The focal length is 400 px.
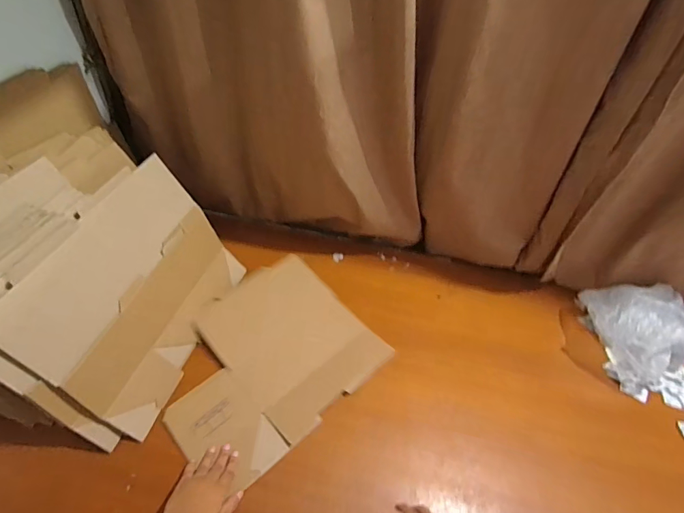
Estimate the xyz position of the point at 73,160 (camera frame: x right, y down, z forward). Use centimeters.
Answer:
(-47.1, -16.8, 66.8)

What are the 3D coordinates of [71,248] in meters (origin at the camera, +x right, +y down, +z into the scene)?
(-0.416, -0.012, 0.586)

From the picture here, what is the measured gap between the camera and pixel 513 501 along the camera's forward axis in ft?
2.11

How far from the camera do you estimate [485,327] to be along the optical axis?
86.4cm

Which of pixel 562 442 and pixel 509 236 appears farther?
pixel 509 236

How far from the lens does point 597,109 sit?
0.65 m

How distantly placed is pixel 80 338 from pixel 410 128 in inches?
24.91

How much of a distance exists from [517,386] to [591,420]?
0.407 ft

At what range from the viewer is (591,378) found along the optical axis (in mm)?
806

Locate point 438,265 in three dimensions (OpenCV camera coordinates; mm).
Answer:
(225, 22, 984)

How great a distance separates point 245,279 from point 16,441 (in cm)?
47.4

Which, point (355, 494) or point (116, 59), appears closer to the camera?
point (355, 494)

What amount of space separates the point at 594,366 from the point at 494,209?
1.174ft

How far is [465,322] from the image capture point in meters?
0.87

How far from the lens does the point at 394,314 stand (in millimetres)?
892

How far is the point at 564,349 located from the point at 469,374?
0.698 ft

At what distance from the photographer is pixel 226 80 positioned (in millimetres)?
727

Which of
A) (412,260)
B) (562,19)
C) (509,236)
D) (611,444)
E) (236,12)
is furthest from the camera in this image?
(412,260)

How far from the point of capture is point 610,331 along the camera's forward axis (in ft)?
2.54

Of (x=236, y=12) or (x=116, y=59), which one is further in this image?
(x=116, y=59)

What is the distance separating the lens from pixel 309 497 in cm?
60.8

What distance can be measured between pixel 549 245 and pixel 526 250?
0.05 m

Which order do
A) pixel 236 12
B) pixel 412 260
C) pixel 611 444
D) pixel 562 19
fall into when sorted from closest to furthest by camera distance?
1. pixel 562 19
2. pixel 236 12
3. pixel 611 444
4. pixel 412 260
